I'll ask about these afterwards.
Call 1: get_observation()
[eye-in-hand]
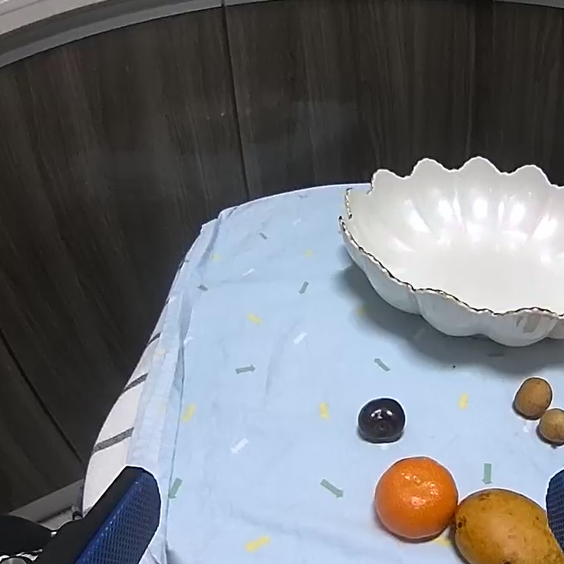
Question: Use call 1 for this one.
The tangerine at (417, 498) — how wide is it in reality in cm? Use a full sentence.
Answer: The real width of the tangerine at (417, 498) is roughly 4.4cm.

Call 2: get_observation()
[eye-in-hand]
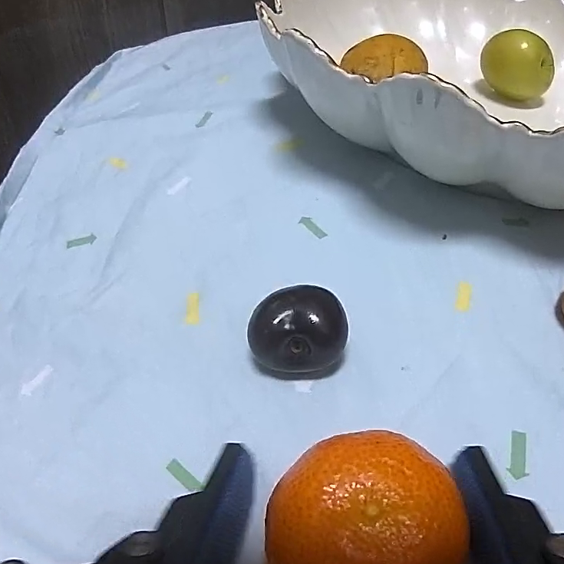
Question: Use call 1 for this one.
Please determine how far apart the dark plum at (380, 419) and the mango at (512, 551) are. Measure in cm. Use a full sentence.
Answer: The distance of the dark plum at (380, 419) from the mango at (512, 551) is about 11.8cm.

